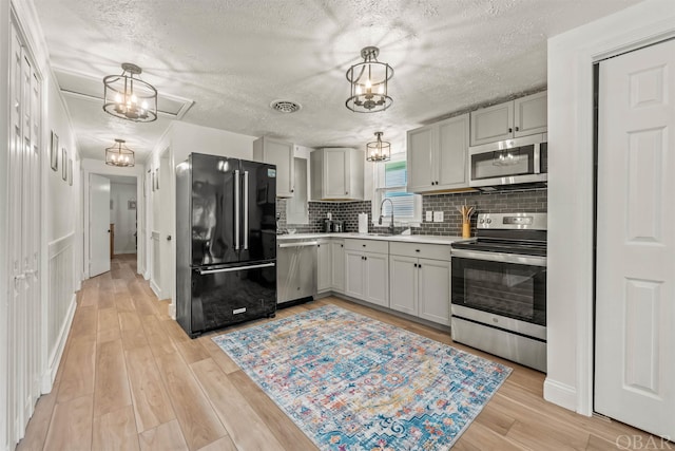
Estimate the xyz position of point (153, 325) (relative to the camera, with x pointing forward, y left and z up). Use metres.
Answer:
(3.23, 2.02, -1.10)

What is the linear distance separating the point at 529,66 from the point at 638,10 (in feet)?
2.24

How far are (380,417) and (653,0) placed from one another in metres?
2.75

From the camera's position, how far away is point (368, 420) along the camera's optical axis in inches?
67.3

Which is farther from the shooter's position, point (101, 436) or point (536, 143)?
point (536, 143)

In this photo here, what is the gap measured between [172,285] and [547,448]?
12.2 ft

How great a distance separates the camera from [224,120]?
11.4ft

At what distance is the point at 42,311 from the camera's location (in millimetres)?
2021

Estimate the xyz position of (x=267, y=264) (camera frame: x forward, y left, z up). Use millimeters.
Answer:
(3412, 813, -452)

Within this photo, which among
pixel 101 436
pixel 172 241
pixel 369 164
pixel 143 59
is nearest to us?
pixel 101 436

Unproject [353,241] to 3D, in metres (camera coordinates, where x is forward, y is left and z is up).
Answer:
(4.00, -0.22, -0.22)

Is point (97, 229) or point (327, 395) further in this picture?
point (97, 229)

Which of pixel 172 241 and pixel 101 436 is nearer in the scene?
pixel 101 436

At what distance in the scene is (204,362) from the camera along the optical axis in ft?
7.91

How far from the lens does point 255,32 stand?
188cm

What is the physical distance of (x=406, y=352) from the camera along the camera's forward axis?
2566mm

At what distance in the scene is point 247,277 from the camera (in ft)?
10.6

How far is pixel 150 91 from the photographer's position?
8.94 feet

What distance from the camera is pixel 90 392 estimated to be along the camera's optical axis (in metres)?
2.01

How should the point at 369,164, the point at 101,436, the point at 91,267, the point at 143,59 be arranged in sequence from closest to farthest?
the point at 101,436
the point at 143,59
the point at 369,164
the point at 91,267

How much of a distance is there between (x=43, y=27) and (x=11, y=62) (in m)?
0.63

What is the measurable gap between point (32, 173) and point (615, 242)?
357cm

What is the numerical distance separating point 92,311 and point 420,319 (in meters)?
4.08
